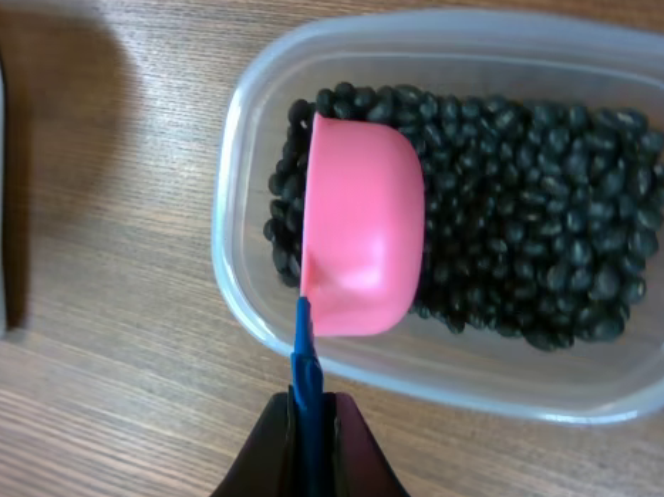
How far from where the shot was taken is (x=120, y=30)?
0.242 metres

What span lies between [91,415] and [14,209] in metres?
0.137

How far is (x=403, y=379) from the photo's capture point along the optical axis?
6.09 inches

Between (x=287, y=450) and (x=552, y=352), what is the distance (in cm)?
14.1

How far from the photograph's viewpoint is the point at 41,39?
0.834 ft

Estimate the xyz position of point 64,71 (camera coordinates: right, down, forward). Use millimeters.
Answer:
(-152, -101, 254)

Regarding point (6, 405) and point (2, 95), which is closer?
point (2, 95)

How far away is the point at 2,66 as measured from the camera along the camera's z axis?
10.34 inches

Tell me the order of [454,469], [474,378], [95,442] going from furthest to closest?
1. [95,442]
2. [454,469]
3. [474,378]

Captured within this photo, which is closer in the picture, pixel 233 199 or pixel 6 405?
pixel 233 199

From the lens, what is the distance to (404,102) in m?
0.180

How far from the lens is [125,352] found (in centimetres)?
26.9

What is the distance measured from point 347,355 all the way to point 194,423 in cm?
14.8

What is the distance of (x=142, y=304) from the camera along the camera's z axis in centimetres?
26.2

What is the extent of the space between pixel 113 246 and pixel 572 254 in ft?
0.763

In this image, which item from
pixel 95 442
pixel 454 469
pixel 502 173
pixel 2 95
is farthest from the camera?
pixel 95 442

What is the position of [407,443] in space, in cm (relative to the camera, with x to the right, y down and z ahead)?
(3.8, 9.9, 23.5)

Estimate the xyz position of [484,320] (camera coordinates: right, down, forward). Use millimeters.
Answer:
(60, 29, 186)

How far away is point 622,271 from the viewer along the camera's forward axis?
6.47 inches

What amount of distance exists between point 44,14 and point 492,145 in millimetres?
253

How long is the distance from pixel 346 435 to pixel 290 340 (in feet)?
0.300

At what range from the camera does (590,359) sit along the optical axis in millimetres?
160

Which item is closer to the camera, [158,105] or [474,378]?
[474,378]
